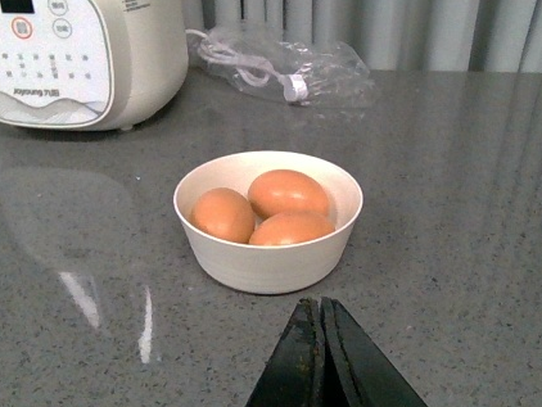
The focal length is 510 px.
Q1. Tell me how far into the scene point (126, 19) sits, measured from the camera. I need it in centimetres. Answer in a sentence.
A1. The range from the camera to point (126, 19) is 45.7 centimetres.

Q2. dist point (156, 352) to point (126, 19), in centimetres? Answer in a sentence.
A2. The segment joining point (156, 352) and point (126, 19) has a length of 31.3 centimetres.

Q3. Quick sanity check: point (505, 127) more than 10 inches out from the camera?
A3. yes

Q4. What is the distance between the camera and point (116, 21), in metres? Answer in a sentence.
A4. Along the camera's viewing axis, point (116, 21) is 0.447 metres out.

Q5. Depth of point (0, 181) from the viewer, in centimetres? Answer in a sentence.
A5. The distance between the lens and point (0, 181) is 44.2 centimetres.

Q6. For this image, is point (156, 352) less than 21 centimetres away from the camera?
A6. no

